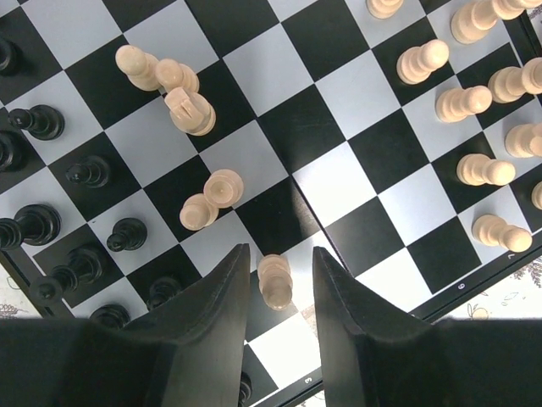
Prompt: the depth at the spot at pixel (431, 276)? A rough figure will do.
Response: 188mm.

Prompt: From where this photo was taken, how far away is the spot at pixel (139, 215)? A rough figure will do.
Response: 178mm.

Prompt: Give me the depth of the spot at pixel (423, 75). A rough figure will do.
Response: 165mm.

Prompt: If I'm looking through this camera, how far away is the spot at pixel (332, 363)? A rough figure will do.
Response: 90mm.

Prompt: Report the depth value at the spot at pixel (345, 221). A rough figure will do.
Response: 183mm.

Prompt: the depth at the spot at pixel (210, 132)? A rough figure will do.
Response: 174mm.

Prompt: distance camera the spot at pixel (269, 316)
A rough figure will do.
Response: 187mm.

